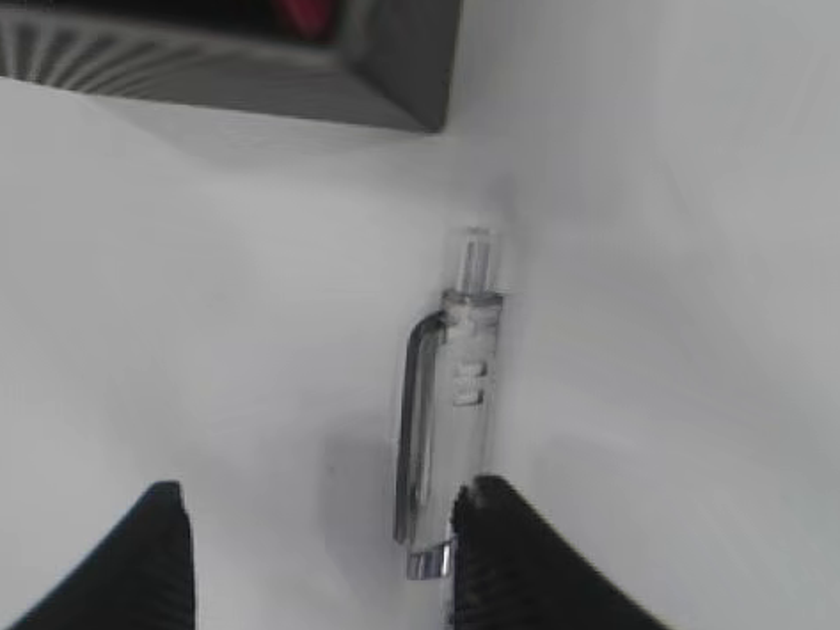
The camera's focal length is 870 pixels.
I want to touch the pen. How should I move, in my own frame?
2.4 cm right, then 0.2 cm up, then 3.6 cm forward.
